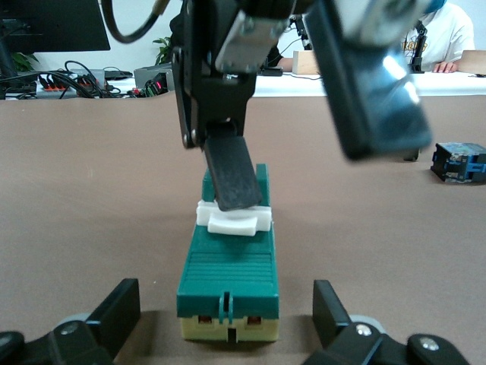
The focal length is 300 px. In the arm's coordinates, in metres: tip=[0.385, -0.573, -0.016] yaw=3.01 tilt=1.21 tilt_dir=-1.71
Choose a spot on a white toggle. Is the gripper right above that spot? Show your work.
White toggle: at (233, 219)
Where the gripper would land: (226, 297)
Error right in the image ~ 0.004 m
Error up in the image ~ 0.013 m
Image right, in the arm's axes = (cos(yaw), sin(yaw)) = (cos(3.01), sin(3.01)) = (-0.991, 0.131)
Image up, in the arm's axes = (-sin(yaw), cos(yaw)) = (-0.131, -0.991)
Move = error right * image right + error up * image up = 0.004 * (-0.991, 0.131) + 0.013 * (-0.131, -0.991) = (-0.006, -0.012) m
Target = tip + move = (0.385, -0.573) + (-0.006, -0.012) = (0.379, -0.585) m
Length of the move = sqrt((-0.006)**2 + (-0.012)**2) = 0.013 m
Lined up (within 0.02 m)? 0.013 < 0.02, so yes
